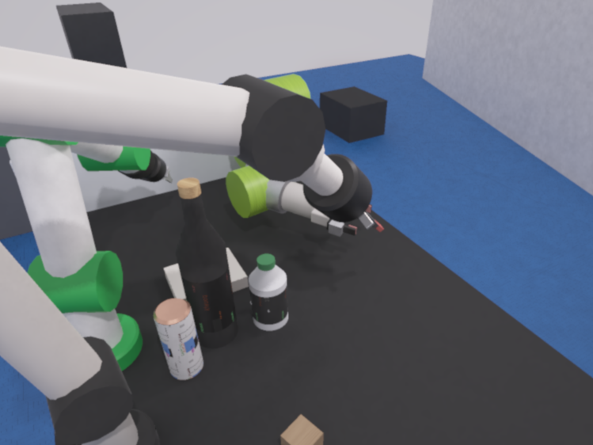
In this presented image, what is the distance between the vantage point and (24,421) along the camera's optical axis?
1.506 meters

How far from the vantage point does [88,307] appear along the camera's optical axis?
0.604 metres

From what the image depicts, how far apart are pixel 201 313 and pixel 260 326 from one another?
123 mm

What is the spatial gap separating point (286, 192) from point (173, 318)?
38.4 cm

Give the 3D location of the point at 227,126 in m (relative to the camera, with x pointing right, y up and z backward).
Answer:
(-0.058, 0.080, -0.353)

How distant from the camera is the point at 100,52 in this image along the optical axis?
8.336 feet

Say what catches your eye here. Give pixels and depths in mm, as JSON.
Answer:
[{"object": "can", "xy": [179, 338], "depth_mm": 615}, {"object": "bottle", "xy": [205, 271], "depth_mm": 628}, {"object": "block", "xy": [302, 440], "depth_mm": 543}]

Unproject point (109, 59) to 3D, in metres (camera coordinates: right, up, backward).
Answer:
(-1.137, 0.990, -2.580)

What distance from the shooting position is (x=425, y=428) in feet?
1.940

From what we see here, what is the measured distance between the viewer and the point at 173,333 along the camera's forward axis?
1.992 ft

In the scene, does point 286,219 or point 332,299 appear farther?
point 286,219

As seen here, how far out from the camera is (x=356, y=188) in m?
0.509

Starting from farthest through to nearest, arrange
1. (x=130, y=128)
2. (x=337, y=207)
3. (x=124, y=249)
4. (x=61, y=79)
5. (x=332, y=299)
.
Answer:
(x=124, y=249) > (x=332, y=299) > (x=337, y=207) > (x=130, y=128) > (x=61, y=79)

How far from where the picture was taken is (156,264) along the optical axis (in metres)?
0.915

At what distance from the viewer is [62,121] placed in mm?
301

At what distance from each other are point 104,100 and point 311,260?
65.2cm

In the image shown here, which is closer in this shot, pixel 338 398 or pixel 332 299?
pixel 338 398

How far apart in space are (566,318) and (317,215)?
1573mm
